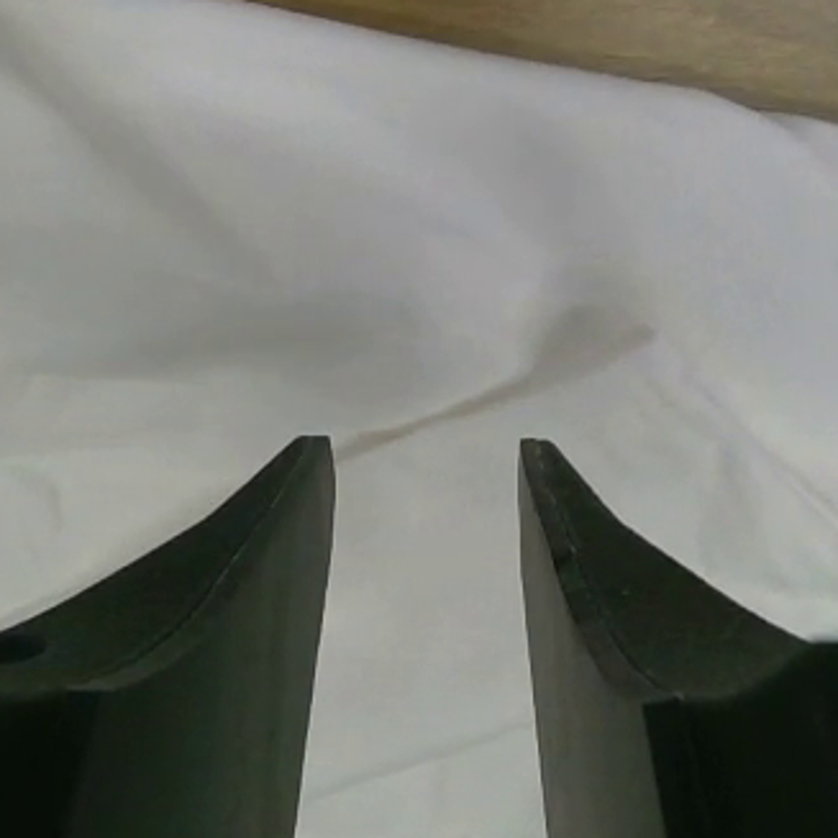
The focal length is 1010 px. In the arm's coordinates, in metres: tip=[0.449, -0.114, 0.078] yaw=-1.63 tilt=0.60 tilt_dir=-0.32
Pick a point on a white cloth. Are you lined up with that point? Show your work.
White cloth: at (16, 249)
Where the gripper would land, going straight down: (384, 343)
Gap right in the picture ≈ -0.068 m
Gap up in the picture ≈ 0.022 m
Picture right, in the arm's axes = (cos(yaw), sin(yaw)) = (cos(-1.63), sin(-1.63)) = (-0.059, -0.998)
Picture up, in the arm's axes = (-sin(yaw), cos(yaw)) = (0.998, -0.059)
Move = gap right × picture right + gap up × picture up = -0.068 × (-0.059, -0.998) + 0.022 × (0.998, -0.059) = (0.026, 0.067) m
New position = tip + move = (0.449, -0.114) + (0.026, 0.067) = (0.475, -0.047) m
Length of the move = √(0.026² + 0.067²) = 0.072 m
Lined up (within 0.02 m)? 0.072 ≥ 0.02, so no
